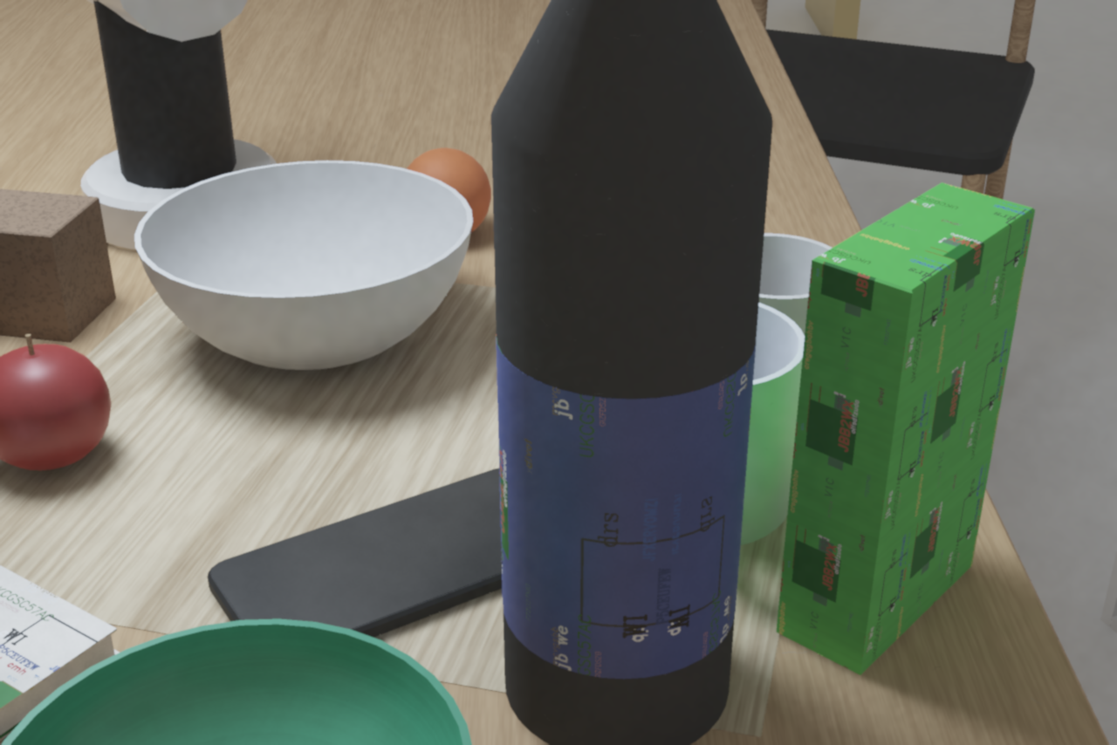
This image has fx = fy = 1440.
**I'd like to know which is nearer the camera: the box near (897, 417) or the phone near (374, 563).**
the box

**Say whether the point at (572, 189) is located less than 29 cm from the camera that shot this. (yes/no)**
no

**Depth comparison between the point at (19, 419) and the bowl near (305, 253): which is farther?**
the bowl near (305, 253)

